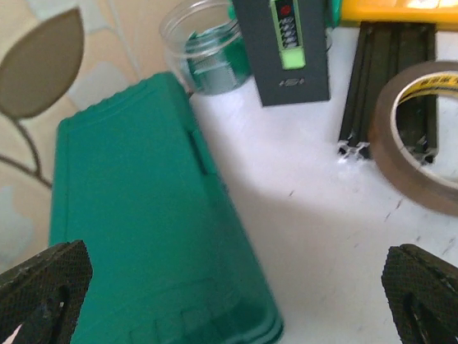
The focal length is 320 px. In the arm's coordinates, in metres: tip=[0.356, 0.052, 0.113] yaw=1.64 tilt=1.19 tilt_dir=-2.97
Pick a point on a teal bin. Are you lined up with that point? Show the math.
Teal bin: at (139, 193)
Going straight down, the gripper lands at: (280, 322)
Offset right in the image ≈ -0.079 m
Offset up in the image ≈ 0.075 m
Image right, in the arm's axes = (cos(yaw), sin(yaw)) = (cos(1.64), sin(1.64)) = (-0.069, 0.998)
Image up, in the arm's axes = (-sin(yaw), cos(yaw)) = (-0.998, -0.069)
Move = offset right × image right + offset up × image up = -0.079 × (-0.069, 0.998) + 0.075 × (-0.998, -0.069) = (-0.069, -0.084) m
Target = tip + move = (0.356, 0.052) + (-0.069, -0.084) = (0.287, -0.032) m
Length of the move = √((-0.069)² + (-0.084)²) = 0.109 m
Lined up (within 0.02 m)? 0.109 ≥ 0.02, so no
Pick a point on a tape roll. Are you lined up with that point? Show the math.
Tape roll: at (451, 78)
Going straight down, the gripper lands at: (280, 322)
Offset right in the image ≈ 0.123 m
Offset up in the image ≈ 0.130 m
Image right, in the arm's axes = (cos(yaw), sin(yaw)) = (cos(1.64), sin(1.64)) = (-0.069, 0.998)
Image up, in the arm's axes = (-sin(yaw), cos(yaw)) = (-0.998, -0.069)
Move = offset right × image right + offset up × image up = 0.123 × (-0.069, 0.998) + 0.130 × (-0.998, -0.069) = (-0.138, 0.114) m
Target = tip + move = (0.356, 0.052) + (-0.138, 0.114) = (0.218, 0.166) m
Length of the move = √((-0.138)² + 0.114²) = 0.179 m
Lined up (within 0.02 m)? 0.179 ≥ 0.02, so no
